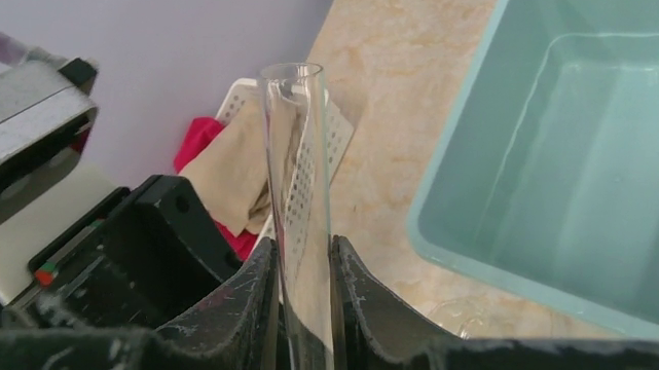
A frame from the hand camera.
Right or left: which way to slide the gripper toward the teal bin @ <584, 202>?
Right
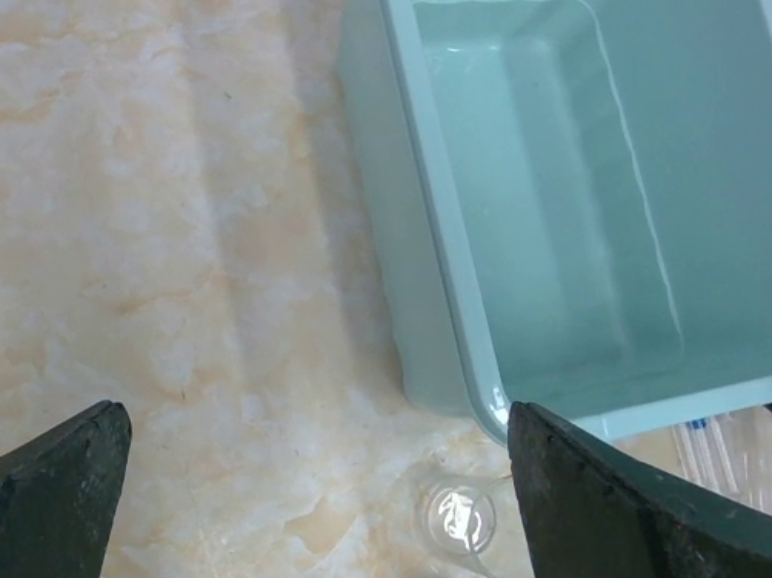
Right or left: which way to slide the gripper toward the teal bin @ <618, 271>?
Right
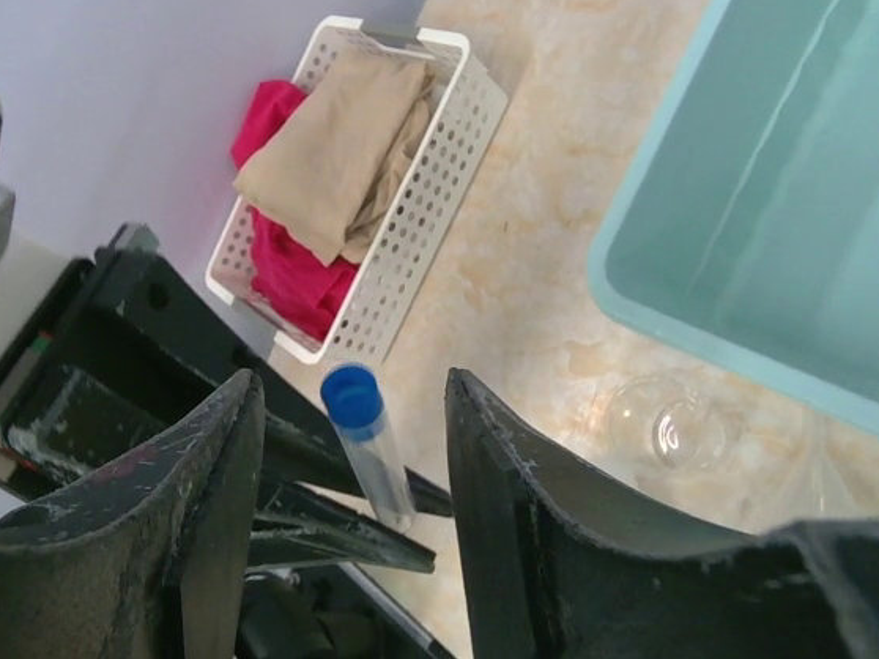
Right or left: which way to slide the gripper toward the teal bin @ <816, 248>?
Right
